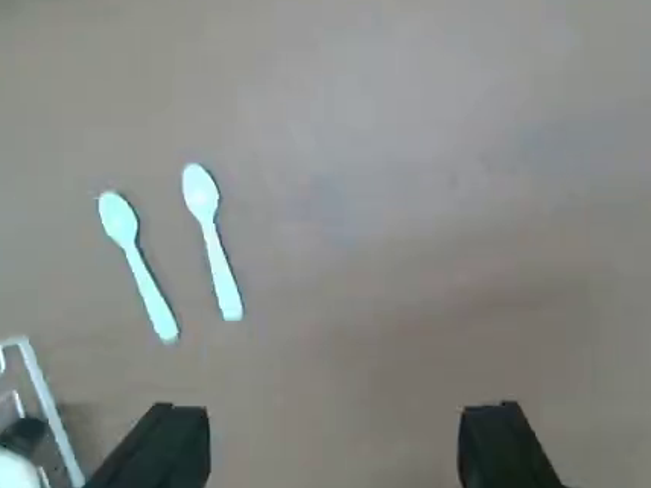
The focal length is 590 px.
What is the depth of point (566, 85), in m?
0.549
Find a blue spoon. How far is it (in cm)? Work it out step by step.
Position in the image: (212, 239)
Endpoints: (193, 163), (232, 319)
Span in pixels = sqrt((232 - 193)^2 + (319 - 163)^2) = 161 px
True span: about 15.9 cm
Distance from the camera = focal length * true span / span in pixels = 590 * 15.9 / 161 = 58.3 cm
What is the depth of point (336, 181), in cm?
56.9
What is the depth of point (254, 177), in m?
0.572
